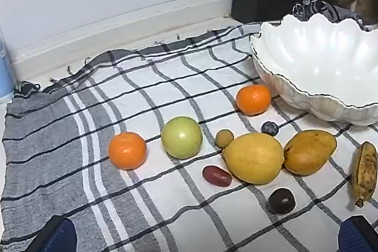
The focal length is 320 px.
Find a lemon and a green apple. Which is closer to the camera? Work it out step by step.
Lemon: pixel (254, 158), depth ≈ 32.0 cm
Green apple: pixel (181, 137), depth ≈ 35.8 cm
Comparison: 32.0 < 35.8
Answer: lemon
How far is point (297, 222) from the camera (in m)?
0.304
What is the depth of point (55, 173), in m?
0.369
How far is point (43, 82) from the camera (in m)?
0.546
